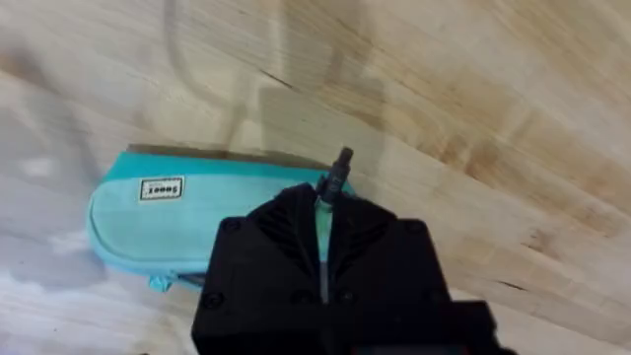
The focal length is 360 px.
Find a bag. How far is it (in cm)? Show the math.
Location: (182, 219)
Edge pixels: (199, 286), (209, 159)
Span in pixels = √((209 - 199)² + (286 - 159)²) = 127 px
Real span ≈ 10.4 cm
Distance from the camera = focal length · real span / span in pixels = 360 · 10.4 / 127 = 29.5 cm
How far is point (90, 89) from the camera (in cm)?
28.8
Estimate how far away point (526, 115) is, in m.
0.359
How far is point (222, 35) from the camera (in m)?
0.283
